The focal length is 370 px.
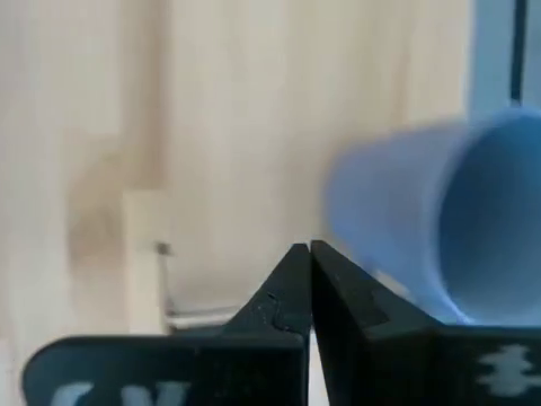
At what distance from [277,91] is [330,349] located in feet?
0.542

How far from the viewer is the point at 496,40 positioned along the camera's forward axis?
1.519 meters

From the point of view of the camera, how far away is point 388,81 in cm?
23.4

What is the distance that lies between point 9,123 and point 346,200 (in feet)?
0.903

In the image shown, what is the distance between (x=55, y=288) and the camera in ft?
1.035

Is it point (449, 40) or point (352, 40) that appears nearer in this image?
point (352, 40)

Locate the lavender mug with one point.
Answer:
(470,214)

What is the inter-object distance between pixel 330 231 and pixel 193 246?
8.5 centimetres

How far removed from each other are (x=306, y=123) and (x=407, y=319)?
0.553 feet

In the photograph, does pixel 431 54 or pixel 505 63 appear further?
pixel 505 63

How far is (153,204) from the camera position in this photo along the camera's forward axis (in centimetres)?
33.5

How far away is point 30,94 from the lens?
294mm

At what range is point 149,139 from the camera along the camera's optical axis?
327 millimetres

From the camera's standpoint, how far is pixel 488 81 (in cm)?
152.4

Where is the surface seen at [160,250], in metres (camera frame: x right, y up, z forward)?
(-0.103, -0.045, 0.342)

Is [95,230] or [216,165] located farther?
[95,230]

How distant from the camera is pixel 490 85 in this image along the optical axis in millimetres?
1530

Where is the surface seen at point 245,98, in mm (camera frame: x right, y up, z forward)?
(-14, 58, 205)
